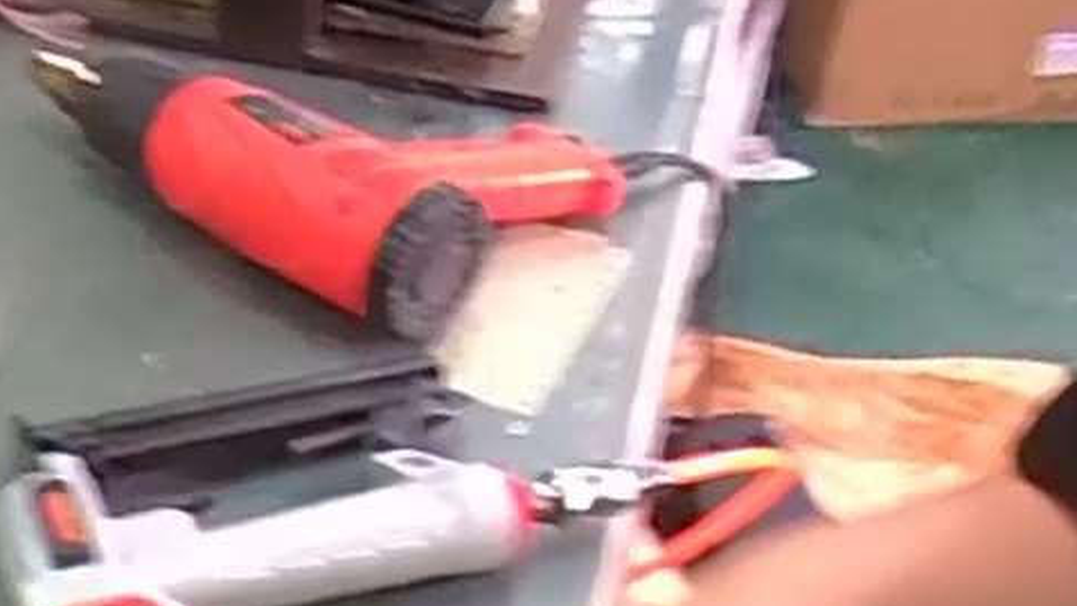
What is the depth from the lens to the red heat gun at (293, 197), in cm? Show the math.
Edge pixels: (41, 84), (627, 182)
True span parallel to the image plane ≈ 29.7 cm
Apparent span = sqrt((627 - 41)^2 + (182 - 84)^2) = 594 px
Focal length ≈ 1490 px
Depth = focal length * true span / apparent span = 1490 * 29.7 / 594 = 74.5 cm
